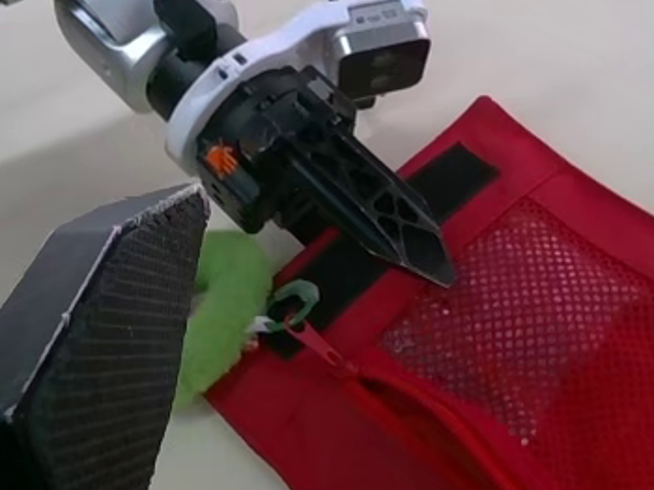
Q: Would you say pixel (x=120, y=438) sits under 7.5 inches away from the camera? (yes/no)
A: Yes.
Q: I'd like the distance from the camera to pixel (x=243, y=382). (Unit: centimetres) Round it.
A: 27 centimetres.
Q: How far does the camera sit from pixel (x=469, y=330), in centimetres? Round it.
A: 27 centimetres.
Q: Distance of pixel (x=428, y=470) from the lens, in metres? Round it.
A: 0.24 metres.
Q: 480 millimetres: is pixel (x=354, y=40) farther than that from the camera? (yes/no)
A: No.
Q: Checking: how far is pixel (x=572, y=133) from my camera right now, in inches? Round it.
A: 14 inches.
